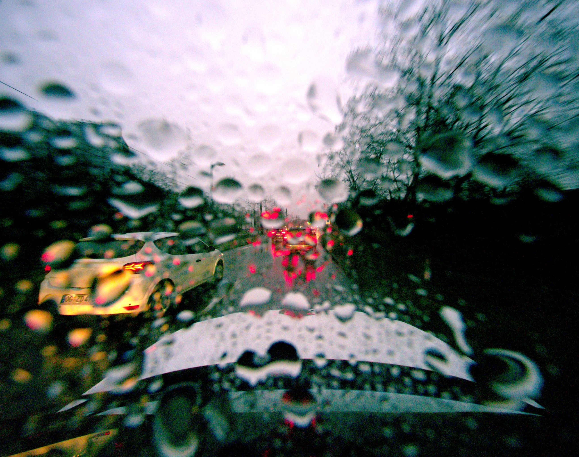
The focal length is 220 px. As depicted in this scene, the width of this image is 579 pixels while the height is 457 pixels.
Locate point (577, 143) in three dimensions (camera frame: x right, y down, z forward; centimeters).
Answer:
(678, -197, 518)

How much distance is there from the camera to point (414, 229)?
1058 cm

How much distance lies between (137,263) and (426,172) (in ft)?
45.3

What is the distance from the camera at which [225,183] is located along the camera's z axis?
21.3 m

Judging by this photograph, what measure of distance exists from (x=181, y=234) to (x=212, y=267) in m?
1.38

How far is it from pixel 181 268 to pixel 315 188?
18593mm

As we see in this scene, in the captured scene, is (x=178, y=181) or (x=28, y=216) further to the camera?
(x=28, y=216)

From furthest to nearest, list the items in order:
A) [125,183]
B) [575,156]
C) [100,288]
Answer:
[125,183], [575,156], [100,288]

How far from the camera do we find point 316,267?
10.9 metres

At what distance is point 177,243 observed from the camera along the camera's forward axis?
4190mm

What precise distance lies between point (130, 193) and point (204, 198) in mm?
18631

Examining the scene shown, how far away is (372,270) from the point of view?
6802mm

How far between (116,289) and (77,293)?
0.39 meters

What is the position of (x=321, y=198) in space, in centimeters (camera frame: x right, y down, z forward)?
(694, -697, 5393)

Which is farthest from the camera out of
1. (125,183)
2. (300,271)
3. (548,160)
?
(125,183)

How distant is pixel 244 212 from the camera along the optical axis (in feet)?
201

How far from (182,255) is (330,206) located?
5091cm

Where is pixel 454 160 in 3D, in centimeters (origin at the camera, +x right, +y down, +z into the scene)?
(451, -186, 607)

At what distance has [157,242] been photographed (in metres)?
4.00

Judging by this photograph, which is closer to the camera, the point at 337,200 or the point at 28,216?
the point at 28,216

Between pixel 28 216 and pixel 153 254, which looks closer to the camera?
pixel 153 254

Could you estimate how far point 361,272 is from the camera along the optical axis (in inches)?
258

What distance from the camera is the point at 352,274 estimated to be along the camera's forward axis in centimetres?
662
